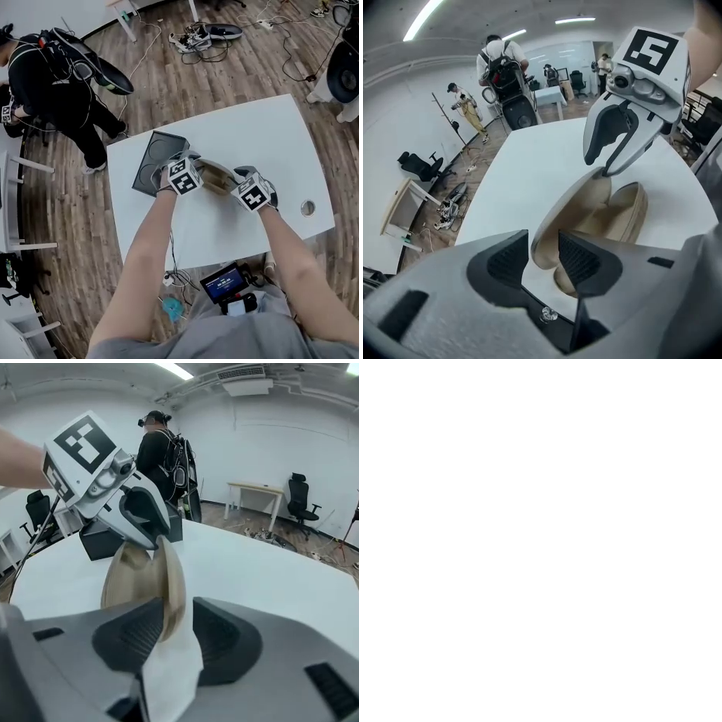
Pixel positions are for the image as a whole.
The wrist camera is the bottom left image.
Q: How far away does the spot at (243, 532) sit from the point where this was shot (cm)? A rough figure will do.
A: 197cm
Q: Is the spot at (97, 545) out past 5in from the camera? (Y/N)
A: Y
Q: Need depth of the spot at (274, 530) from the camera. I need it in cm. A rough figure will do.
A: 197cm
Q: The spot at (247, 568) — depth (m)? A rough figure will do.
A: 0.25m
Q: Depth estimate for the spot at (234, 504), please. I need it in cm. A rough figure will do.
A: 306cm
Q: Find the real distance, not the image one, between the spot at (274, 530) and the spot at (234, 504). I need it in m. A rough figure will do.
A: 1.41m
